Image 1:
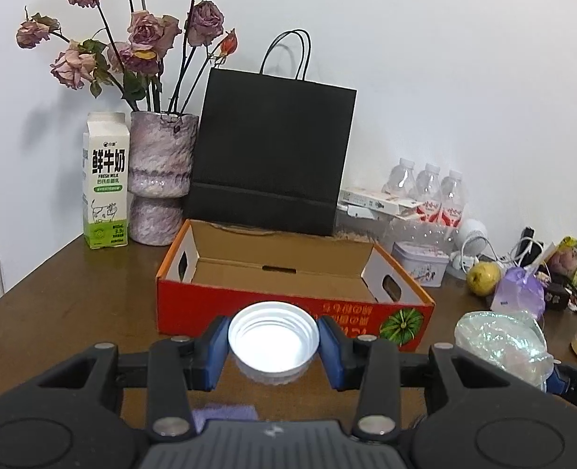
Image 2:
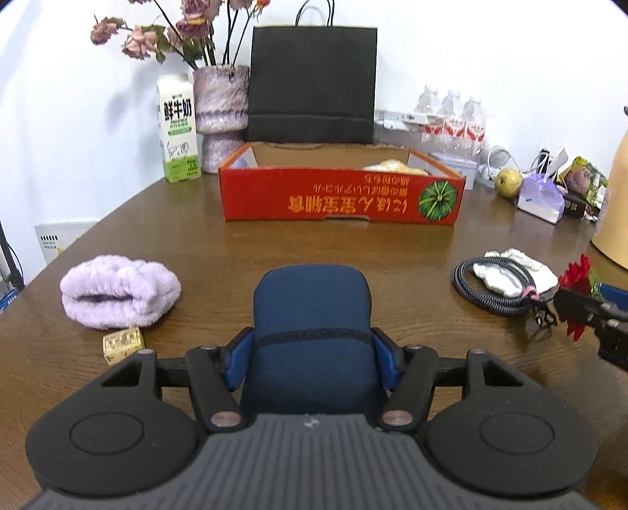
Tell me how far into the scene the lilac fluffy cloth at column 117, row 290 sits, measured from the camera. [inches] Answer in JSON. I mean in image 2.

{"estimate_in": 6.8}

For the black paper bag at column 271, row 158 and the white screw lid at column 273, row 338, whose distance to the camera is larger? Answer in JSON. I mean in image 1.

{"estimate": "black paper bag"}

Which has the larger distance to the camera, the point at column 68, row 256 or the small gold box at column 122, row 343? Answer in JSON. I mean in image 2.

{"estimate": "point at column 68, row 256"}

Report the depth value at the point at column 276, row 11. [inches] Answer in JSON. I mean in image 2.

{"estimate_in": 19.4}

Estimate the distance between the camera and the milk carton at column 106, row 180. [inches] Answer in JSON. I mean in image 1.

{"estimate_in": 20.5}

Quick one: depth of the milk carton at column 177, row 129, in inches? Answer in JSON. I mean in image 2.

{"estimate_in": 19.8}

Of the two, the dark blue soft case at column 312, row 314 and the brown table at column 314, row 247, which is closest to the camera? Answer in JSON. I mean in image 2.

{"estimate": "dark blue soft case"}

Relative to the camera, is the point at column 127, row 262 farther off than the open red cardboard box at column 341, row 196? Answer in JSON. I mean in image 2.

{"estimate": false}

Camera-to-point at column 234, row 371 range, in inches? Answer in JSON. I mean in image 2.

{"estimate_in": 4.0}

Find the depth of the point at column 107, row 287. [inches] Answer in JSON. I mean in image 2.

{"estimate_in": 6.7}

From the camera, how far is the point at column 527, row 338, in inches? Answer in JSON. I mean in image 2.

{"estimate_in": 7.6}

